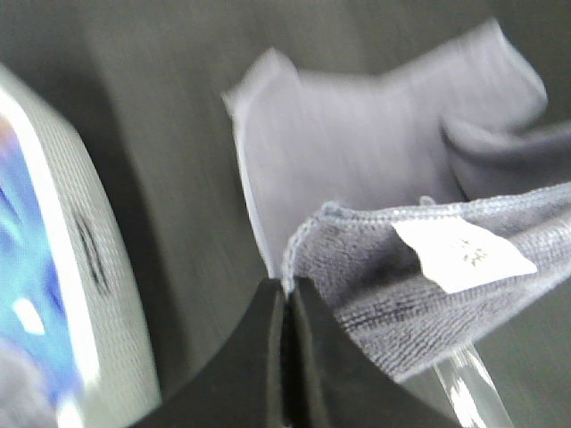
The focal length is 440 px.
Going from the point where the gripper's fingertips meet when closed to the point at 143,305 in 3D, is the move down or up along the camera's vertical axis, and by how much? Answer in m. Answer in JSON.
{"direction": "down", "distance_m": 0.073}

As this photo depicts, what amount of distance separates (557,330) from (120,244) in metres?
0.421

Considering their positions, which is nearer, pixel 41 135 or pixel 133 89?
pixel 41 135

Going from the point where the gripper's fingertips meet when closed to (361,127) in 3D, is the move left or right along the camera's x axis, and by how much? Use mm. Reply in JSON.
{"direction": "right", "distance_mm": 78}

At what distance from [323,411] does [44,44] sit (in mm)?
508

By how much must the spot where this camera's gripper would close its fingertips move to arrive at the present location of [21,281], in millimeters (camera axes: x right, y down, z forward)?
(-198, 34, 216)

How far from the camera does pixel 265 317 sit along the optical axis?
93mm

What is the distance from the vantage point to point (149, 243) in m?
0.427

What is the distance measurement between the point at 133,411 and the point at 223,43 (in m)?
0.356

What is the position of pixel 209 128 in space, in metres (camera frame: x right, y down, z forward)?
(-0.076, -0.067, 0.449)

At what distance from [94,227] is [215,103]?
0.174 m

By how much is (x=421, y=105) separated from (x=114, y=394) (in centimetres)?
37.2

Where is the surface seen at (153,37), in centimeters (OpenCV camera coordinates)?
(-13.7, -16.4, 46.5)

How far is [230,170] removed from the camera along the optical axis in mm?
442

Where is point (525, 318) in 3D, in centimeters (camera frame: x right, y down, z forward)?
(22.9, 11.8, 42.3)

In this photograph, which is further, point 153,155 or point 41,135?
point 153,155

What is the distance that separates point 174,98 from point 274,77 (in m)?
0.105

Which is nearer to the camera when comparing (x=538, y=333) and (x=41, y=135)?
(x=41, y=135)

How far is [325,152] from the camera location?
16.94 inches

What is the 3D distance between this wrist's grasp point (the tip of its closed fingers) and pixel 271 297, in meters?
0.020

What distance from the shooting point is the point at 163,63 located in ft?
1.511

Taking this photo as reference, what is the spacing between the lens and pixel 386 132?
43.6 cm

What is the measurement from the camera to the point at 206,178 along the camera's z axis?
44.0 centimetres

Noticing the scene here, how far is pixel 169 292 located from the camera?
0.420m

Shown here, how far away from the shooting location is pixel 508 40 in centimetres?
47.2
